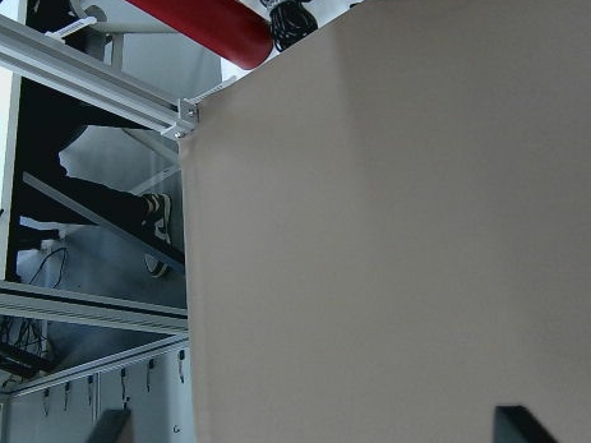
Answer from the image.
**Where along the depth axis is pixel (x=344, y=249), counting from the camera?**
Roughly 51.7 centimetres from the viewpoint.

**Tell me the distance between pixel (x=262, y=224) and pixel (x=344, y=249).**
That's roughly 11.1 centimetres.

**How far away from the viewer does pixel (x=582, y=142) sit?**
Roughly 39.2 centimetres.

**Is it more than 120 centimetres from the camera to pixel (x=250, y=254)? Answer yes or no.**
no

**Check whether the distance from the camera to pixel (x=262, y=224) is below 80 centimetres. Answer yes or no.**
yes

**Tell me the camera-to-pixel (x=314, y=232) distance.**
The depth is 54.4 centimetres.

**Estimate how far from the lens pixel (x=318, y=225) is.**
54.4 centimetres from the camera.

